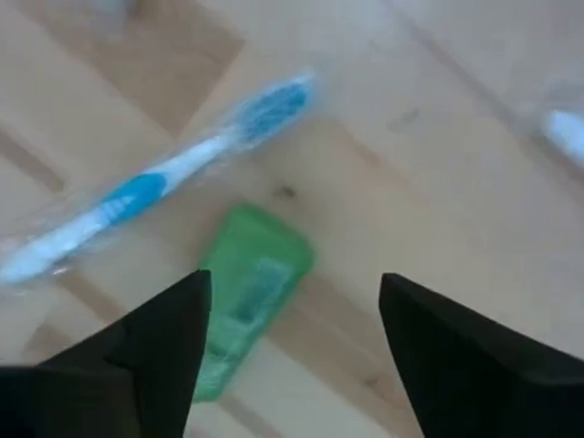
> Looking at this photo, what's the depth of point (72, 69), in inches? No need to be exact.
6 inches.
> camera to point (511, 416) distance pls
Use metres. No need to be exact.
0.06 metres.
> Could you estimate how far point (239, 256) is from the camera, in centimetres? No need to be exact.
14 centimetres.
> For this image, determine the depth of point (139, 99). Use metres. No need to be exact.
0.15 metres.
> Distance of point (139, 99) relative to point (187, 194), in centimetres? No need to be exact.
4 centimetres.
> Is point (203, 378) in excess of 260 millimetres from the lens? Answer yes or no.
No.
